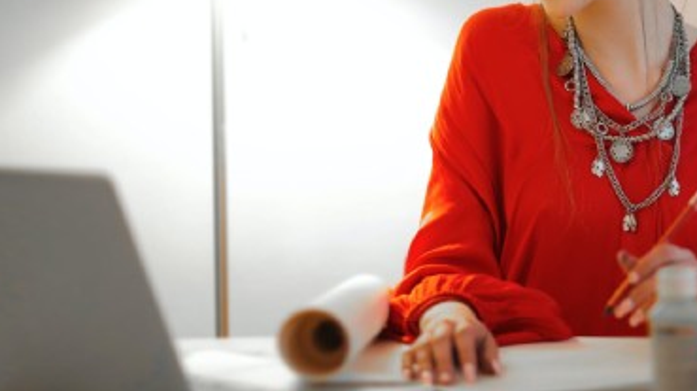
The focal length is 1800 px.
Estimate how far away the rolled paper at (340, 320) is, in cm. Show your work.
Edge pixels: (279, 354), (391, 286)
Actual size ~ 10.6 cm
Apparent size = sqrt((391 - 279)**2 + (354 - 286)**2) = 131 px
Distance = focal length * actual size / apparent size = 1800 * 10.6 / 131 = 145.6 cm
